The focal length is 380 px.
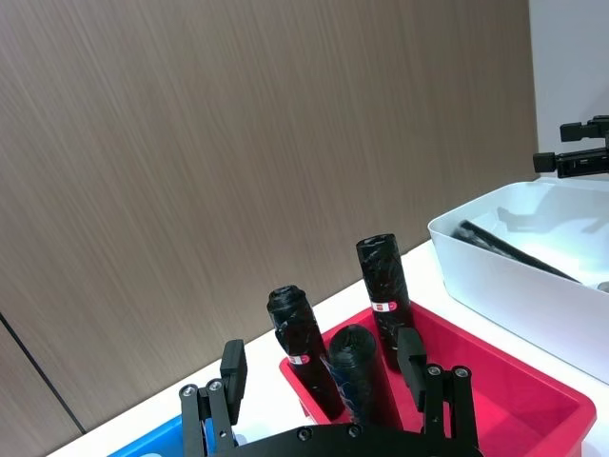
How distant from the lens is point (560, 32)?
2.350 ft

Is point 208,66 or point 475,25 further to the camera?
point 475,25

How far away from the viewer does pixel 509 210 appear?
0.578m

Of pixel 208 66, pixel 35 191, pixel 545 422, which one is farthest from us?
pixel 208 66

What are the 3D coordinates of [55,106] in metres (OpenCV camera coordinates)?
(-0.295, -0.138, 0.437)

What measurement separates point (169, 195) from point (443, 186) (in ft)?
1.669

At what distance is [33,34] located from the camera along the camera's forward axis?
1.368 feet

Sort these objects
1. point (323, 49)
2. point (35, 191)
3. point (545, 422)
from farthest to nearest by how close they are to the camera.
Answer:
1. point (323, 49)
2. point (35, 191)
3. point (545, 422)

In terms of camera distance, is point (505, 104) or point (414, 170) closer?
point (414, 170)

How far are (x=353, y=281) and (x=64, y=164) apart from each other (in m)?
0.476

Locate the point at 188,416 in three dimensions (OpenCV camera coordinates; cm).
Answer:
(-4.6, 7.6, 14.7)

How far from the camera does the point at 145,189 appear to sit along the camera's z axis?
1.629 ft

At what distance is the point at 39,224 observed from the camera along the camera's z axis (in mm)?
450

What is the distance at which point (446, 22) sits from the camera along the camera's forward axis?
0.664 meters

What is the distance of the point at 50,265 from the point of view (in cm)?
46.3

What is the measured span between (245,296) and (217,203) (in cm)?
15.4

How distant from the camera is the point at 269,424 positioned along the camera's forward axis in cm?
44.3

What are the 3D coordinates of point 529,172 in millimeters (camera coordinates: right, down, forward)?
(503, -115, 838)

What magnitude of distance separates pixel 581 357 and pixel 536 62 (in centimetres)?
64.9

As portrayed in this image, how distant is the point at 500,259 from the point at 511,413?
6.07 inches

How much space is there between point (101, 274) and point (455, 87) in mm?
673

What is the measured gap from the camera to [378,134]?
0.644 meters

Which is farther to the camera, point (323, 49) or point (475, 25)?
point (475, 25)
